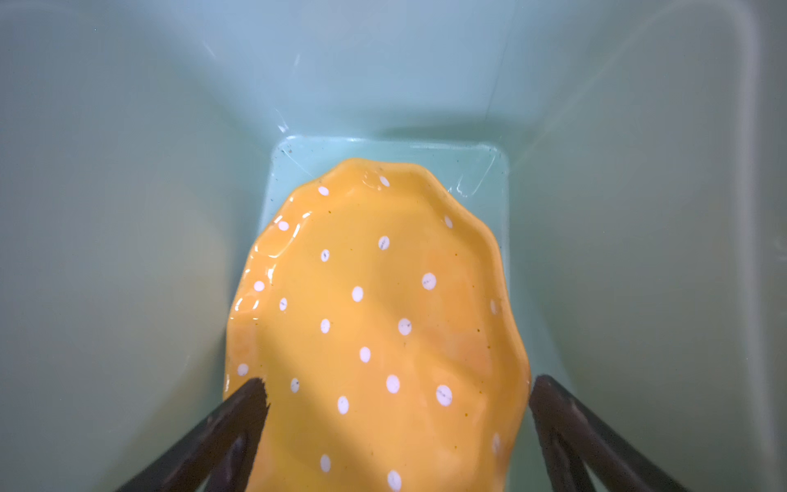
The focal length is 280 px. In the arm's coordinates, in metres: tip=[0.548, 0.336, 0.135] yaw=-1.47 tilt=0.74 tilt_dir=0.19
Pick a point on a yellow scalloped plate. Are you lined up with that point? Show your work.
Yellow scalloped plate: pixel (373, 329)
Where the gripper would land, going straight down: (406, 357)
Error right in the image ≈ -0.021 m
Error up in the image ≈ 0.016 m
Image right, in the arm's axes = (cos(yaw), sin(yaw)) = (cos(-1.47), sin(-1.47)) = (0.101, -0.995)
Image up, in the arm's axes = (-sin(yaw), cos(yaw)) = (0.995, 0.101)
Move = error right · image right + error up · image up = -0.021 · (0.101, -0.995) + 0.016 · (0.995, 0.101) = (0.014, 0.023) m
New position = tip + move = (0.548, 0.336) + (0.014, 0.023) = (0.562, 0.359) m
Distance to move = √(0.014² + 0.023²) = 0.027 m
Lined up (within 0.02 m)? 0.027 ≥ 0.02, so no
